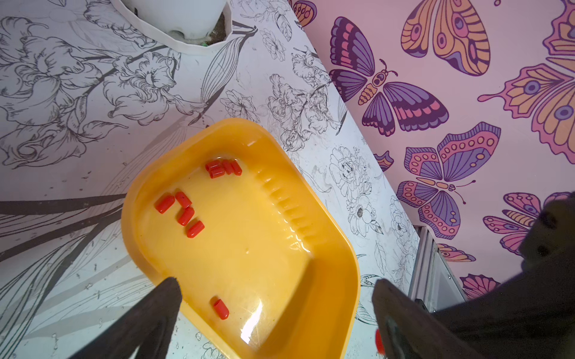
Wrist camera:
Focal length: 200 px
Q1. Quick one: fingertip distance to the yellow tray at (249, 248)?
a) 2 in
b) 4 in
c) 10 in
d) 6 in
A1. d

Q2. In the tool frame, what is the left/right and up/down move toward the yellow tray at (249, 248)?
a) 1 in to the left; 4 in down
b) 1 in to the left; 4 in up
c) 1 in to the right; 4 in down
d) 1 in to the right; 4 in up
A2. a

